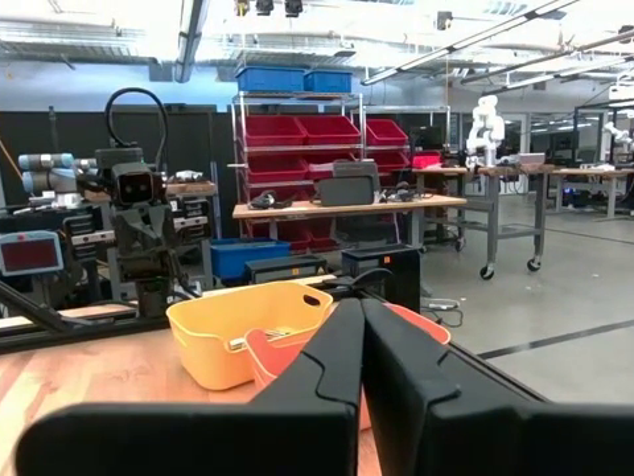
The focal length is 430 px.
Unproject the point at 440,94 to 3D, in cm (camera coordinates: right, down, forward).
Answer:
(156.5, -181.2, 542.5)

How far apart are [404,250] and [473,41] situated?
11.320 feet

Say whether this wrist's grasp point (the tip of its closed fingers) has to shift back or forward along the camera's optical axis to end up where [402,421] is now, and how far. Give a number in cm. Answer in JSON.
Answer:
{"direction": "back", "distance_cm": 3.9}

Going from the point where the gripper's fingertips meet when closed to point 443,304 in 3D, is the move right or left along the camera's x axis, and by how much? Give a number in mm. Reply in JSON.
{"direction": "right", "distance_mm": 887}

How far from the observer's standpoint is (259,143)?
3.484 meters

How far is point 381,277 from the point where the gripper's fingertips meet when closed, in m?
0.738

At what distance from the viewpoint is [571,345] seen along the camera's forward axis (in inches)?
95.38

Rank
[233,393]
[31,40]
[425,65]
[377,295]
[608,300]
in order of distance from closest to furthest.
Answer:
[233,393], [377,295], [608,300], [31,40], [425,65]

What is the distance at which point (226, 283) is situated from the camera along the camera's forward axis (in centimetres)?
262.8

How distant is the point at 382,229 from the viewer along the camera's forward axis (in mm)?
3442

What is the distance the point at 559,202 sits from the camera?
589.1 cm

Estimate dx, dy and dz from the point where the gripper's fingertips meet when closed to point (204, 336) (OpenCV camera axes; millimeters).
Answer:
(-140, 93, 380)

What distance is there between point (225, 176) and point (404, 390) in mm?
3594

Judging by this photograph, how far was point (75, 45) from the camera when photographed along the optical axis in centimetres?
453.0

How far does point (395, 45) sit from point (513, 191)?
2.200 m

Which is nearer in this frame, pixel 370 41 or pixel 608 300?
pixel 608 300

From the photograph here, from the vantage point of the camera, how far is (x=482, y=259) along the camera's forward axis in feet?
14.104

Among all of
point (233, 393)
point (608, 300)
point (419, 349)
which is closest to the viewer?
point (419, 349)

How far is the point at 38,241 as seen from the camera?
7.560ft

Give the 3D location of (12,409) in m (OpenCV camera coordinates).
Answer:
(-0.348, 0.195, 0.489)

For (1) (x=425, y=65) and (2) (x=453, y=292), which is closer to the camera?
(2) (x=453, y=292)

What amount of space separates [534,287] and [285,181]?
86.00 inches

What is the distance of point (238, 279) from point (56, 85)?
364.3 cm

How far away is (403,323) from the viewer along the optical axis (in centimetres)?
9.0

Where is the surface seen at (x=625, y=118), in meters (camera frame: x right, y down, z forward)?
(3.912, -1.515, 5.373)

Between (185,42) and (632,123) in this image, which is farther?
(632,123)

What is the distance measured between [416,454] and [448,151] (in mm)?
4812
